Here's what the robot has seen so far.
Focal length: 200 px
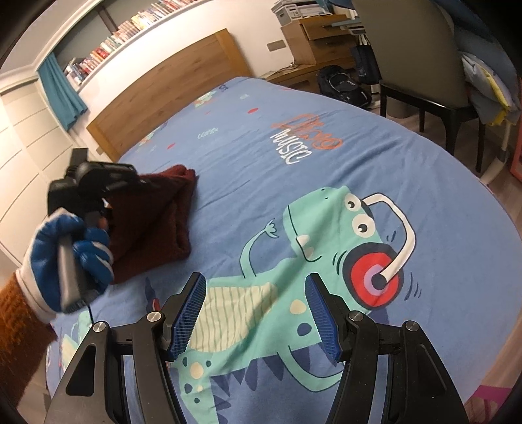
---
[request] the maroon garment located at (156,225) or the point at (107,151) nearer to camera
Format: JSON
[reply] {"estimate": "maroon garment located at (156,225)"}
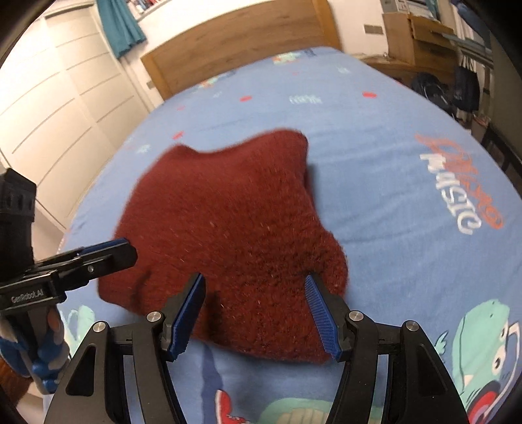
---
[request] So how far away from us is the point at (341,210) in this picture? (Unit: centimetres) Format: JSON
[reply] {"estimate_cm": 20.8}
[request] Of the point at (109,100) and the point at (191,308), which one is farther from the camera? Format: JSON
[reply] {"estimate": "point at (109,100)"}
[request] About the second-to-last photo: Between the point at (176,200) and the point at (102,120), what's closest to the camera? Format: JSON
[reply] {"estimate": "point at (176,200)"}
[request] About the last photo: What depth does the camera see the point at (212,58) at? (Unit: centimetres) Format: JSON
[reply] {"estimate_cm": 115.9}
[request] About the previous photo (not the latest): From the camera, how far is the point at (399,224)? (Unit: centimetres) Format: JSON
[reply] {"estimate_cm": 18.8}
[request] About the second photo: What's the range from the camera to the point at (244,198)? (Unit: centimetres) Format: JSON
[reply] {"estimate_cm": 15.9}
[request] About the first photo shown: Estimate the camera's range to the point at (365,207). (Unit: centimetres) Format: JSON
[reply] {"estimate_cm": 21.9}
